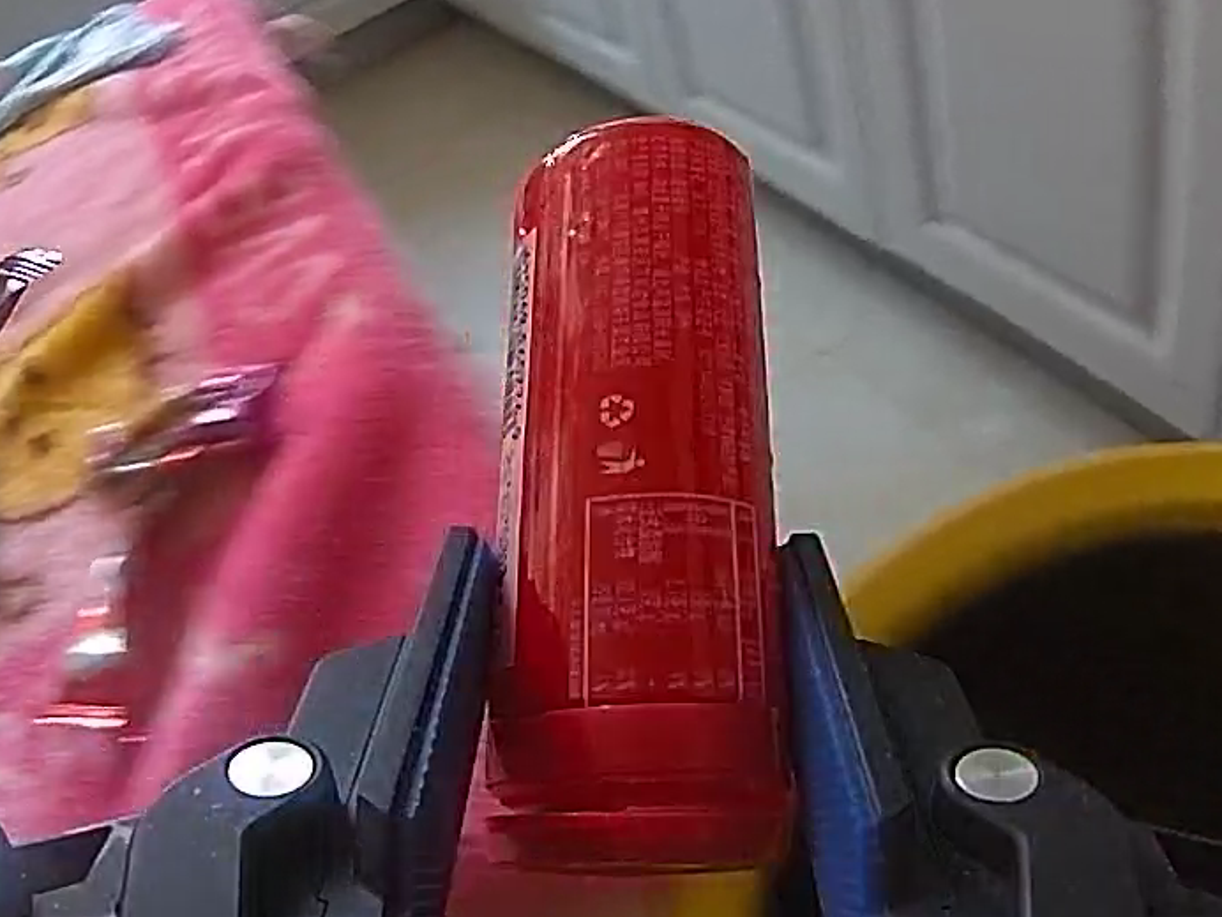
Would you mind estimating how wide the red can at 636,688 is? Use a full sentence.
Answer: A gripper closing on the red can at 636,688 needs an opening of about 3.0 centimeters.
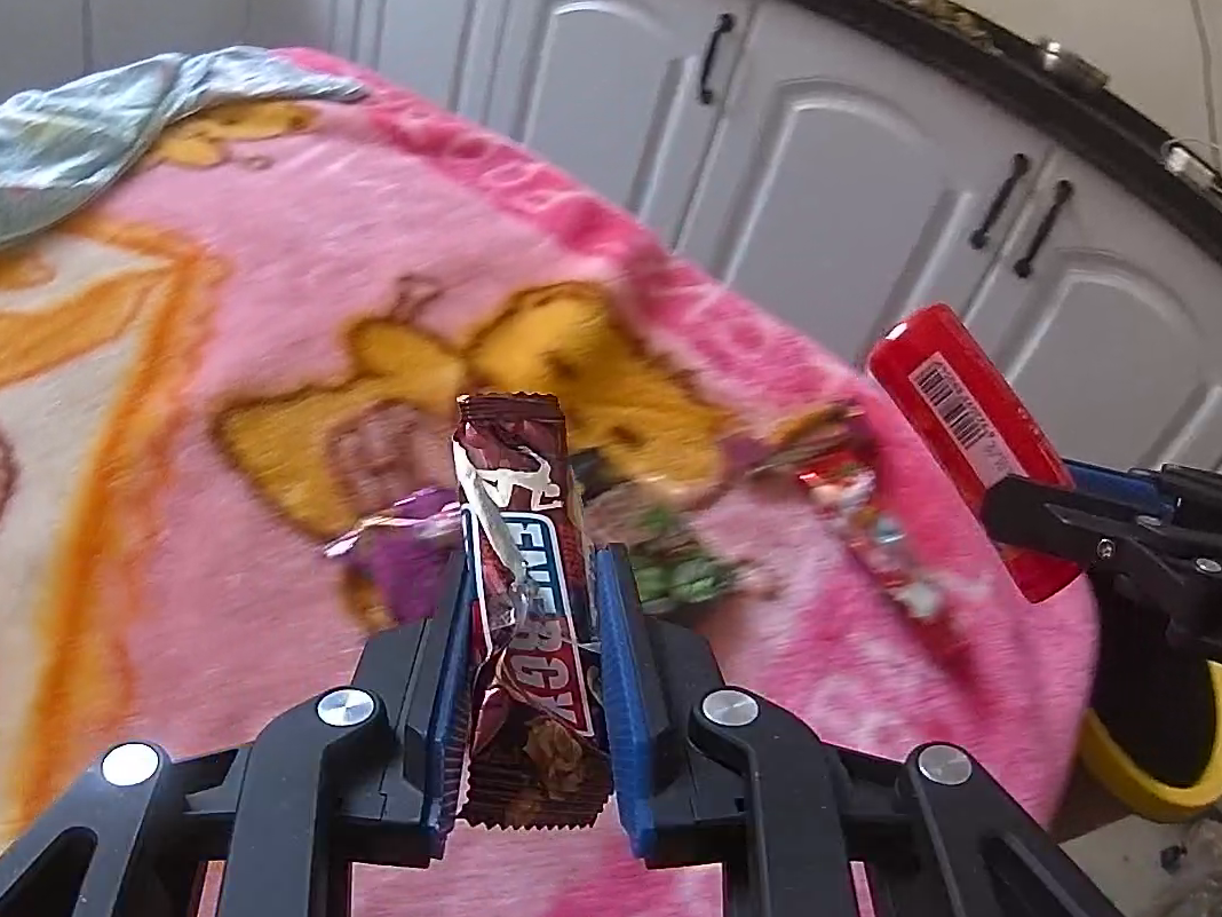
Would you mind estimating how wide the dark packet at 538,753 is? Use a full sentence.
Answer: A gripper closing on the dark packet at 538,753 needs an opening of about 1.8 centimeters.
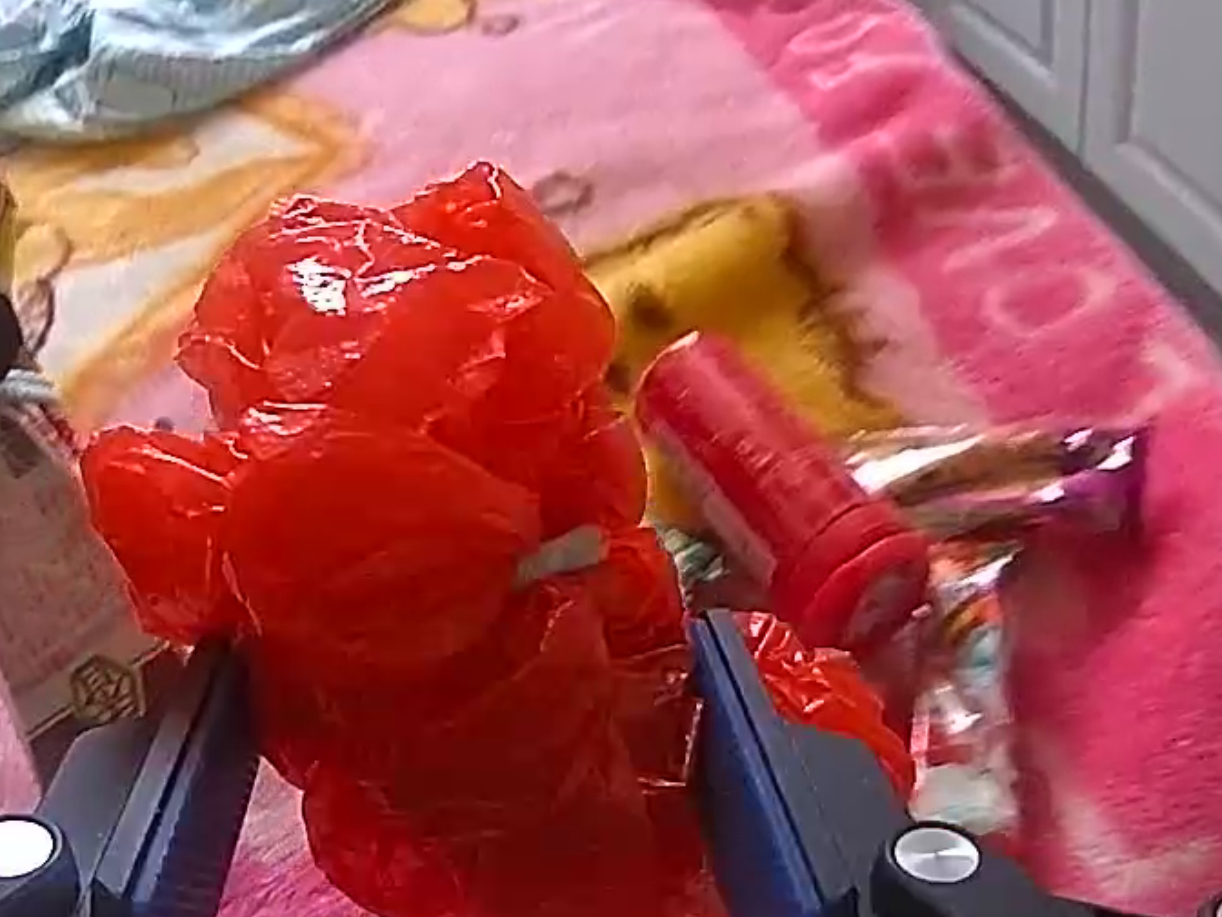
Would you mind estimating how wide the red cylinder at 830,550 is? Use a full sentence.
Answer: A gripper closing on the red cylinder at 830,550 needs an opening of about 3.4 centimeters.
